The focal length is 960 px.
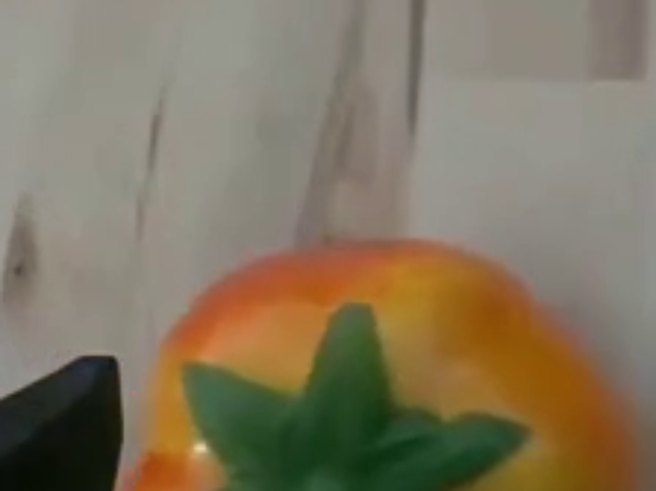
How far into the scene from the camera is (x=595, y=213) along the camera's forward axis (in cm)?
17.6

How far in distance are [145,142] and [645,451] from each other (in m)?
0.117

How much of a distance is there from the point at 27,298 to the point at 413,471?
0.116m

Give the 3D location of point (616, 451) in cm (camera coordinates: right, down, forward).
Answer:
(3.9, 2.8, 12.9)

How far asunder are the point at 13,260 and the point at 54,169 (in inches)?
0.84

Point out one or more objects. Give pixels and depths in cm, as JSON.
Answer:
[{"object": "orange tomato", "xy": [366, 486], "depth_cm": 11.6}]

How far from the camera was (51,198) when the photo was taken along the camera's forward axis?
206 mm

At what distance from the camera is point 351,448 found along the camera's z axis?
0.118 metres

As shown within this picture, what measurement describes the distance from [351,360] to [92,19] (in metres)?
0.124

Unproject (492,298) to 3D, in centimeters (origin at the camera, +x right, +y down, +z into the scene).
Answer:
(2.3, 0.7, 13.0)

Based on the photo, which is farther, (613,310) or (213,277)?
(213,277)

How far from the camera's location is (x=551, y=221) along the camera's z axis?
0.178 meters

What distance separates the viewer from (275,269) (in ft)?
0.453

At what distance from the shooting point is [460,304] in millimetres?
128

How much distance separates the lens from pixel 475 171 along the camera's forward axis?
183 millimetres

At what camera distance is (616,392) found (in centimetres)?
17.0

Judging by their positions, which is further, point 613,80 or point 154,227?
point 154,227
